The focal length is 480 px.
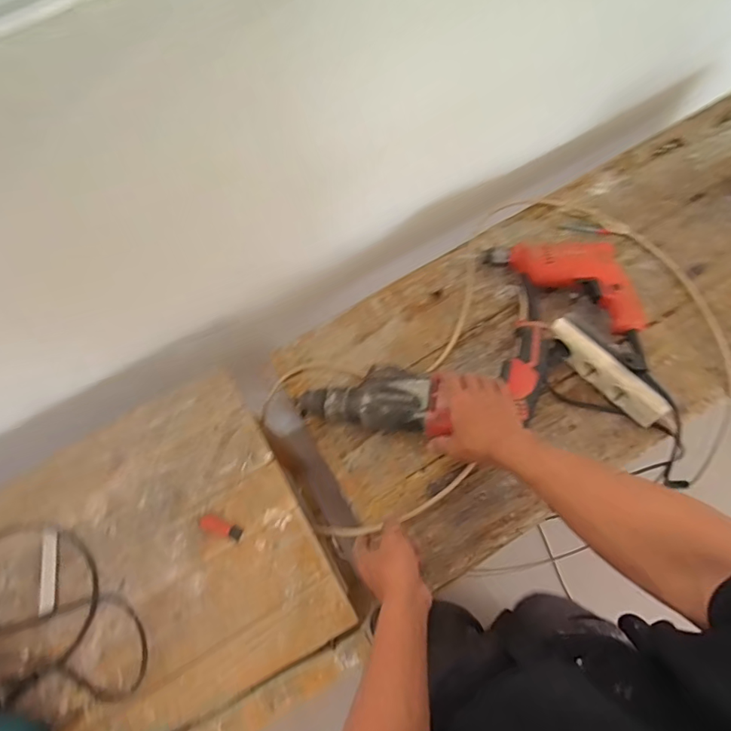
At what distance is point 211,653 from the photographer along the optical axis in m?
0.615

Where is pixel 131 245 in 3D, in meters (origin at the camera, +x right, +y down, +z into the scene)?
(-0.434, -0.223, 0.893)

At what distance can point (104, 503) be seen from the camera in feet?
2.279

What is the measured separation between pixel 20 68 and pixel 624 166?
995 millimetres

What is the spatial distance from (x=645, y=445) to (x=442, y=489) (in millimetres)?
300

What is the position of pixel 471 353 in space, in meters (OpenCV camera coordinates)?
(0.171, -0.019, 0.778)

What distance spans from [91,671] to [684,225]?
3.763 feet

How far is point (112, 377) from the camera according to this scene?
0.857 m

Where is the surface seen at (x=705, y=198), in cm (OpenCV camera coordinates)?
(59.8, -29.4, 84.8)

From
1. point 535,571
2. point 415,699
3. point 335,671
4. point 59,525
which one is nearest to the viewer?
point 415,699

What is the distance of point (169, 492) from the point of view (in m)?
0.695

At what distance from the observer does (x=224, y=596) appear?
25.11 inches

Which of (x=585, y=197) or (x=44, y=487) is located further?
(x=585, y=197)

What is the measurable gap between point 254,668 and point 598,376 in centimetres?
61.2

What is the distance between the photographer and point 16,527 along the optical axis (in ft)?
2.253

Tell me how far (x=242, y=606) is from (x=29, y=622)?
291 mm

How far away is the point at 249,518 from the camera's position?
2.205ft

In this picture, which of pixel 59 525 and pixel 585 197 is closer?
pixel 59 525

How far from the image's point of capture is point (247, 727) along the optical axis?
0.575 meters

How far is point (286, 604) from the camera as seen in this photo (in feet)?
2.065

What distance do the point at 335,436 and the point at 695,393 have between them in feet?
1.818

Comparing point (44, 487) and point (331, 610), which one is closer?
point (331, 610)

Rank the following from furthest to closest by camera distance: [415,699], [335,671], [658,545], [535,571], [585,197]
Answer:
[535,571]
[585,197]
[335,671]
[415,699]
[658,545]
